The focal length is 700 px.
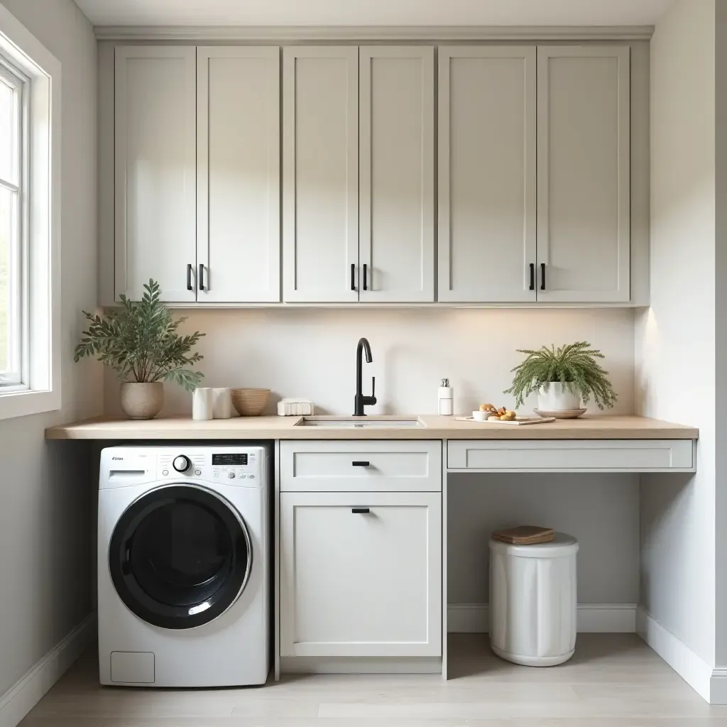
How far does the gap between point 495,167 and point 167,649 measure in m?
2.27

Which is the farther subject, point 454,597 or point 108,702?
point 454,597

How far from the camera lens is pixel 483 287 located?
2.95 m

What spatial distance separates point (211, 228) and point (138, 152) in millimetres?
444

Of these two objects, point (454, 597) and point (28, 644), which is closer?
point (28, 644)

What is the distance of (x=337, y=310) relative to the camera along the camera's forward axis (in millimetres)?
3215

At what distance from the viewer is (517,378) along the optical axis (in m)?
3.04

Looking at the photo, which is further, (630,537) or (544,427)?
(630,537)

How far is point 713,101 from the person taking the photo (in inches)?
94.3

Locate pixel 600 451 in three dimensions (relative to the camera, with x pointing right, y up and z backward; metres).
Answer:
(0.87, -0.32, -2.59)

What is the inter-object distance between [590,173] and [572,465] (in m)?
1.24

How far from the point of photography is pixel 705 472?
2.50 m

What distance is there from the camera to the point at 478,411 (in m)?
2.93

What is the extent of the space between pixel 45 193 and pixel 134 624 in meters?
1.58

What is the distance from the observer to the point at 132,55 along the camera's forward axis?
2.96 metres

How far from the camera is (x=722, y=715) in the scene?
2355 millimetres

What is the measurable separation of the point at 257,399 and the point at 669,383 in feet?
5.61

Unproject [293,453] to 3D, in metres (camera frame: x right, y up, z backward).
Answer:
(-0.26, -0.33, -2.59)

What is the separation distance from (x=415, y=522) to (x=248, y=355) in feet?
3.70

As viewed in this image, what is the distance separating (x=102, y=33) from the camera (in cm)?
294

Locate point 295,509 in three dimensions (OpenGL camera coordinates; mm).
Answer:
(-250, -538, -2594)
